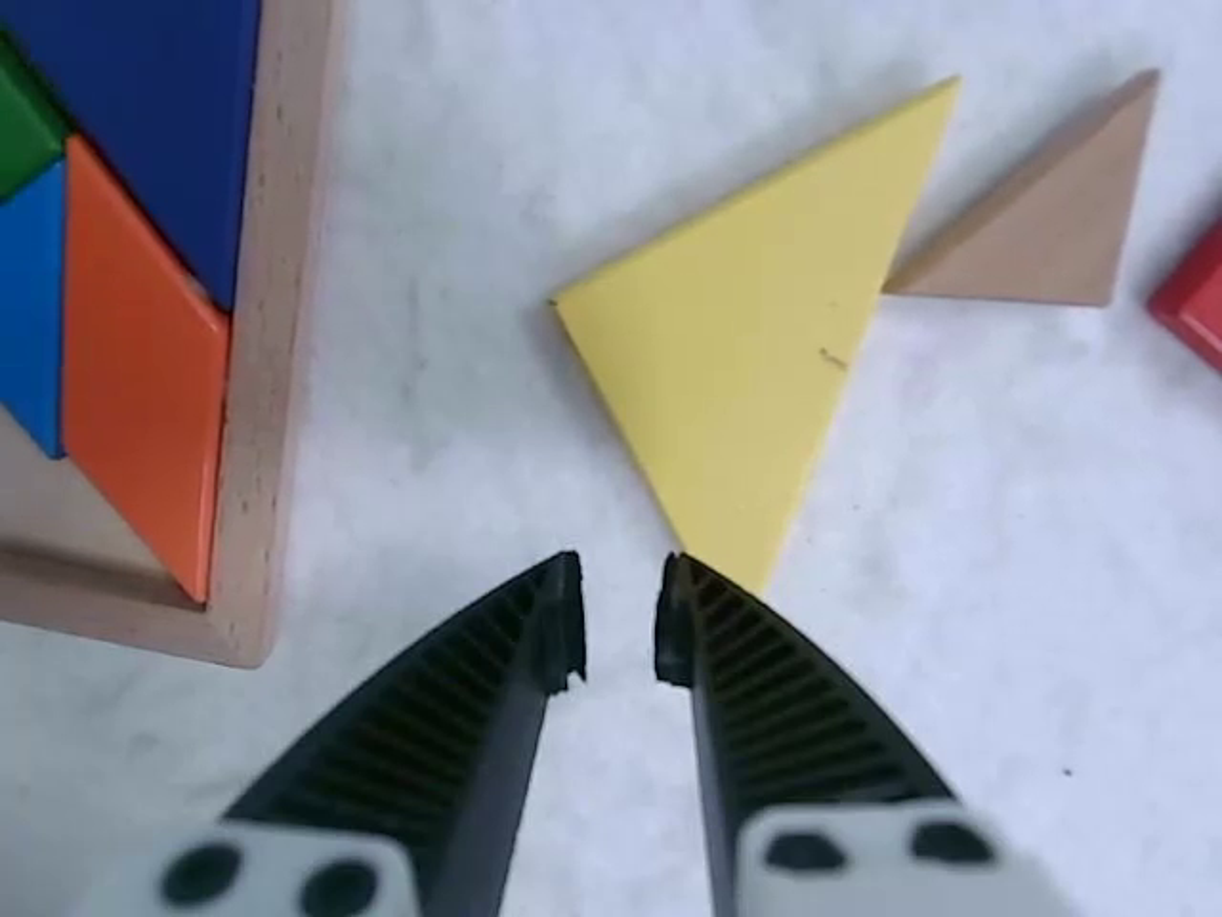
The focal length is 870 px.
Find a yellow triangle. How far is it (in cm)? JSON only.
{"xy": [718, 335], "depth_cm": 13.4}
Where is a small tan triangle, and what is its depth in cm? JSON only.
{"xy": [1041, 239], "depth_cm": 12.7}
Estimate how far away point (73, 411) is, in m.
0.142
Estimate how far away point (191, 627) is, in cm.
15.4
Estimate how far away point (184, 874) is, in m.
0.071
